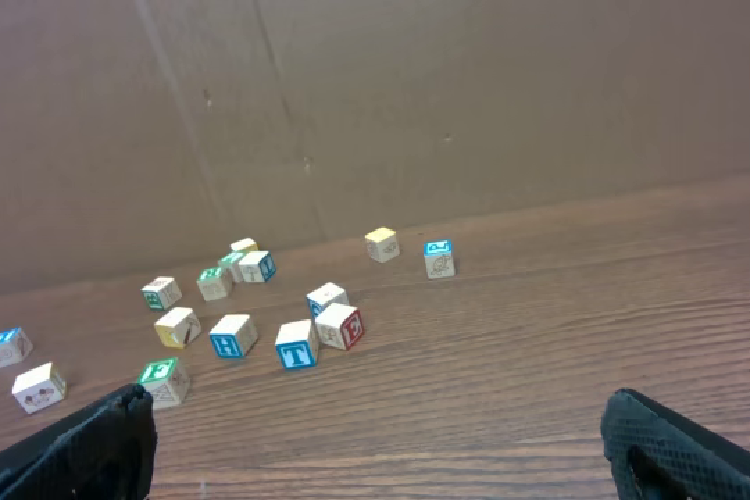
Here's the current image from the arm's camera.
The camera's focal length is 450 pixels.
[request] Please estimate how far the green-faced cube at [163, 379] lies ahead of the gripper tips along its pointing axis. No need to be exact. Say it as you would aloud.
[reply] nine inches
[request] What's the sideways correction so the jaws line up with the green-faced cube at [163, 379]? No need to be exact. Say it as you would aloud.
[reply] eight inches left
